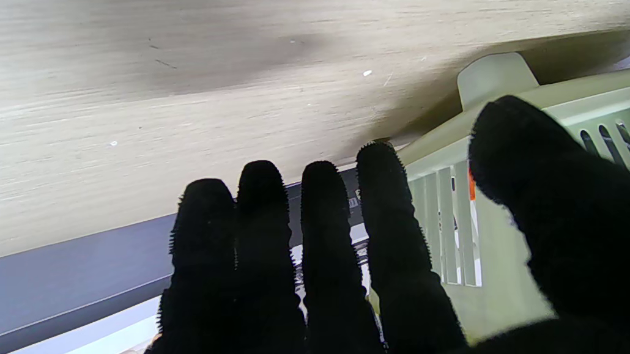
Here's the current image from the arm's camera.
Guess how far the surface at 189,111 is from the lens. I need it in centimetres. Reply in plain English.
The distance between the lens and the surface at 189,111 is 19.0 cm.

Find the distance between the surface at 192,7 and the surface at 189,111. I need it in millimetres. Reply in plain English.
Measured in 3D, the distance from the surface at 192,7 to the surface at 189,111 is 83 mm.

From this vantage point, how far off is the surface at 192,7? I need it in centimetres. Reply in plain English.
The camera sees the surface at 192,7 at a depth of 11.4 cm.

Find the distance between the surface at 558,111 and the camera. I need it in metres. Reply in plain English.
The surface at 558,111 sits 0.209 m from the camera.

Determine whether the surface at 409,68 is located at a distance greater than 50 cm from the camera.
Nope

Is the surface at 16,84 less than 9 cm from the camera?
Nope

